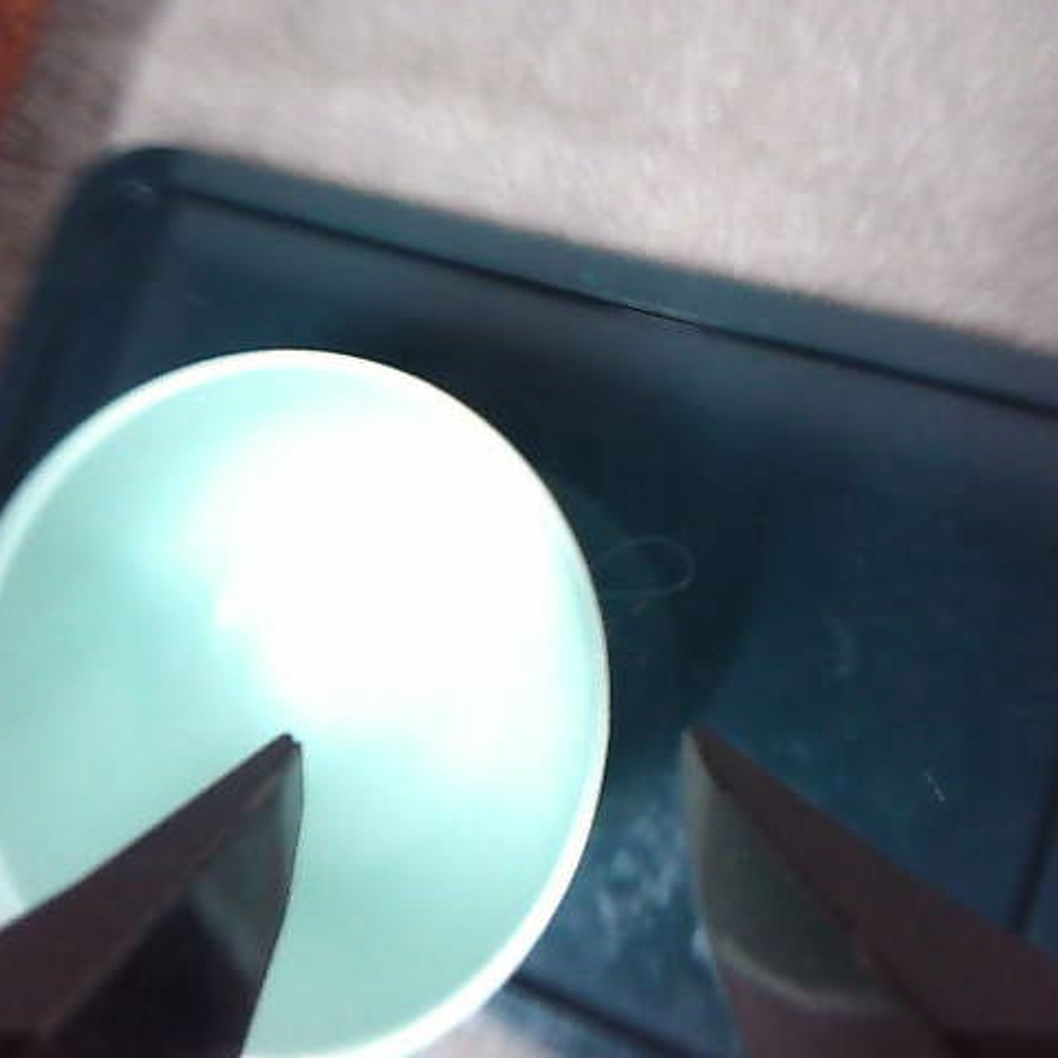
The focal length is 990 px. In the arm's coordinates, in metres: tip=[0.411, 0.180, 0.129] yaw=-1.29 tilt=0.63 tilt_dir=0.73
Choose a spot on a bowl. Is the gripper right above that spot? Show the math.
Bowl: pixel (276, 693)
Spot straight below the gripper: (568, 753)
Error right in the picture ≈ -0.076 m
Error up in the picture ≈ 0.010 m
Picture right, in the arm's axes = (cos(yaw), sin(yaw)) = (cos(-1.29), sin(-1.29)) = (0.277, -0.961)
Picture up, in the arm's axes = (-sin(yaw), cos(yaw)) = (0.961, 0.277)
Move = error right × picture right + error up × picture up = -0.076 × (0.277, -0.961) + 0.010 × (0.961, 0.277) = (-0.011, 0.076) m
Target = tip + move = (0.411, 0.180) + (-0.011, 0.076) = (0.400, 0.256) m
Distance to move = √((-0.011)² + 0.076²) = 0.077 m
Lined up (within 0.02 m)? 0.077 ≥ 0.02, so no
